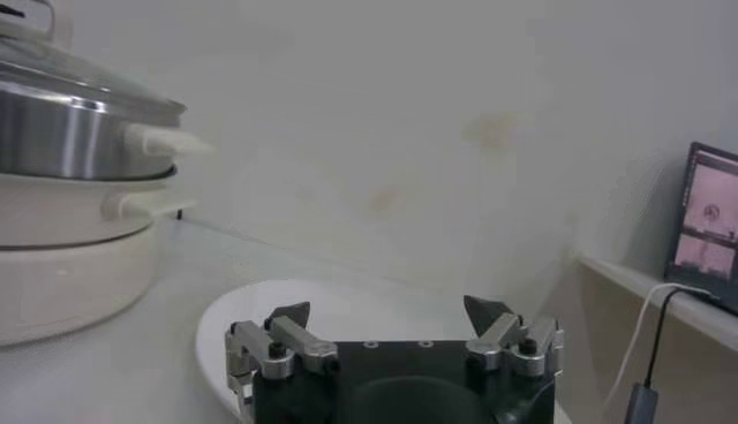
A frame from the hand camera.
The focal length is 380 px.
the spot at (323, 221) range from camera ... 29.2 inches
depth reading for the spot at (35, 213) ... 11.2 inches
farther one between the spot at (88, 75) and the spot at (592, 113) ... The spot at (592, 113)
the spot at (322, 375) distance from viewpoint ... 5.7 inches
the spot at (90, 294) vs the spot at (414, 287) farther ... The spot at (414, 287)
